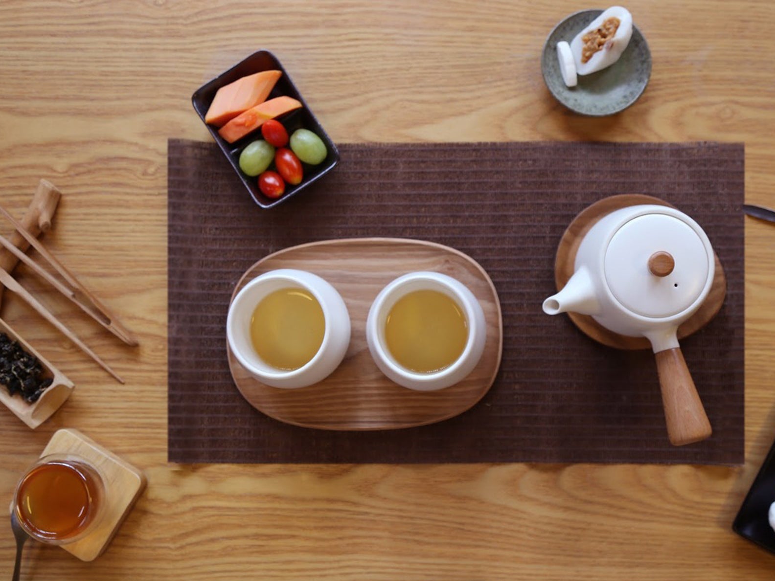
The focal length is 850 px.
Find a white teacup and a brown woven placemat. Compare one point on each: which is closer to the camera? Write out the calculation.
White teacup: pixel (329, 340), depth ~ 60.5 cm
Brown woven placemat: pixel (515, 256), depth ~ 69.0 cm
Compare the depths: 60.5 < 69.0
Closer: white teacup
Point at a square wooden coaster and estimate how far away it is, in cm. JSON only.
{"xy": [113, 482], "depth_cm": 68.2}
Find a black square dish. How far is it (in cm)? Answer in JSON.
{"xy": [287, 121], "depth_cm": 66.8}
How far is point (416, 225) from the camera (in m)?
0.69
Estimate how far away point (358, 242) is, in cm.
67.6
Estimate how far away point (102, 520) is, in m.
0.68
